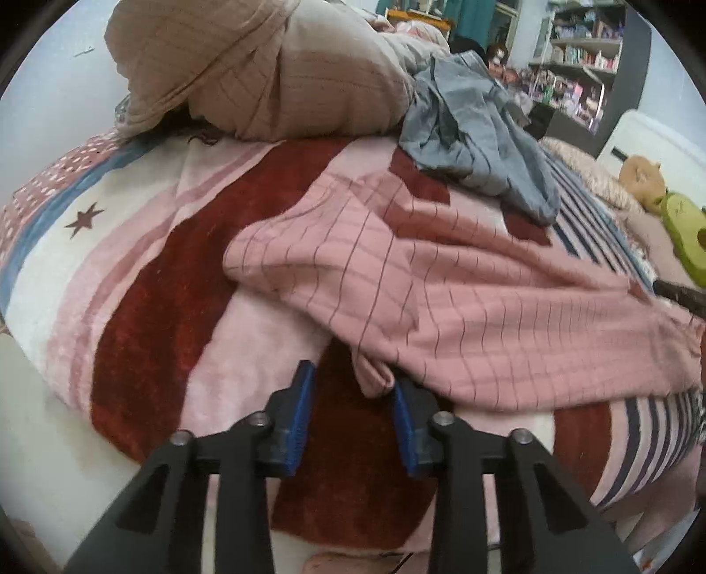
distance camera pixel (566, 372)
Report lengths in m. No need to be exact. Just the number.
0.13
Compute the depth of pixel (398, 198) in camera coordinates. Report lengths in m. No need to be exact. Just the number.
0.16
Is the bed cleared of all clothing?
No
Check which of the pink checked pants at (441, 283) and the grey garment at (481, 133) is farther from the camera.
grey garment
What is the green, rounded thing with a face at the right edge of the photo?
An avocado plush toy
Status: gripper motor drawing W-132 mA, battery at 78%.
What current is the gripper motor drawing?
W-132 mA
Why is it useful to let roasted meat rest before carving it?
Resting helps the meat hold on to its juices when it is cut.
Which is nearest the camera out of pixel (395, 298) and pixel (125, 249)?
pixel (395, 298)
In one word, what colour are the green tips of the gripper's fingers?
Blue
